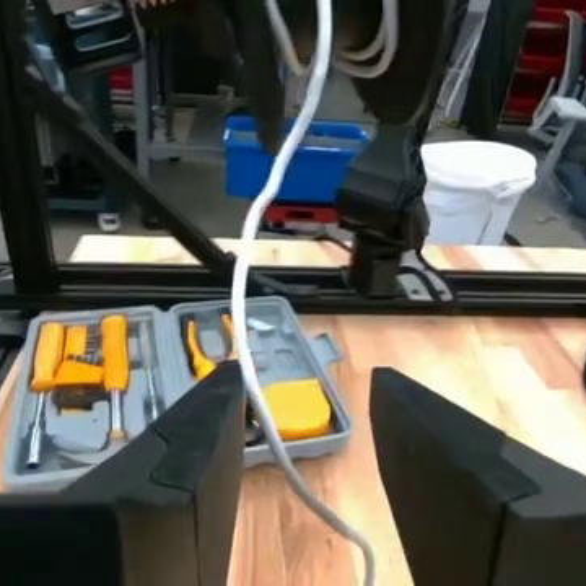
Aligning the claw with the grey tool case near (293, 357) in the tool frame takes 1.9cm to the right and 16.6cm down.
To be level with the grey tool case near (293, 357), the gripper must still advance 33.6cm.
